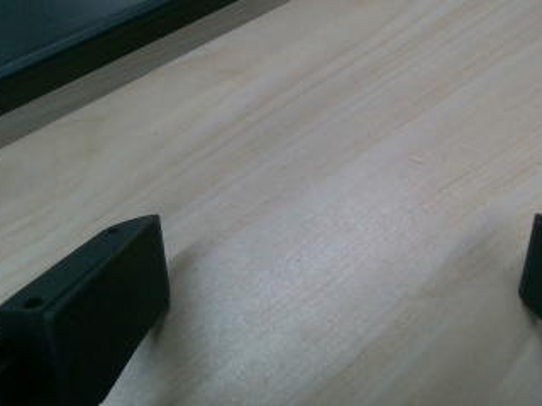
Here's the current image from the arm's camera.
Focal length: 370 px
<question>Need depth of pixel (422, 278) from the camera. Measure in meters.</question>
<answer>Estimated at 0.124 m.</answer>
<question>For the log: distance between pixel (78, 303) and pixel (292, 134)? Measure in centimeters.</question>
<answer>10.4 cm or so.</answer>
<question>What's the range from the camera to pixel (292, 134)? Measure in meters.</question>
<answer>0.150 m or so.</answer>
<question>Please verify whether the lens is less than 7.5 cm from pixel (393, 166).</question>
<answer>nope</answer>
